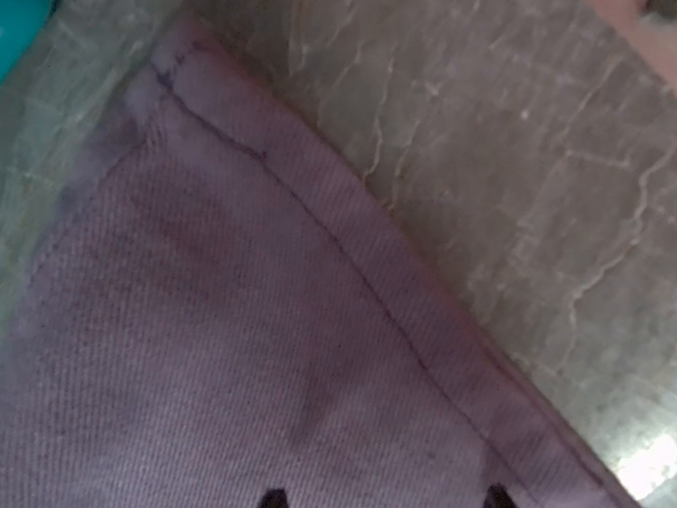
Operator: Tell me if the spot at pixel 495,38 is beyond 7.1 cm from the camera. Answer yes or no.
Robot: yes
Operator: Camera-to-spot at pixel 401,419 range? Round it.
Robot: 11 cm
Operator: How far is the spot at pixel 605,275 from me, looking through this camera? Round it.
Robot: 9 cm
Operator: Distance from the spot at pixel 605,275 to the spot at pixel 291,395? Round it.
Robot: 7 cm
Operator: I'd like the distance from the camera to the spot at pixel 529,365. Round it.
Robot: 10 cm
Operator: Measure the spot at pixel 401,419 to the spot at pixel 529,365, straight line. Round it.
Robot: 3 cm
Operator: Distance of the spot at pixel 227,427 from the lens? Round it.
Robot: 11 cm
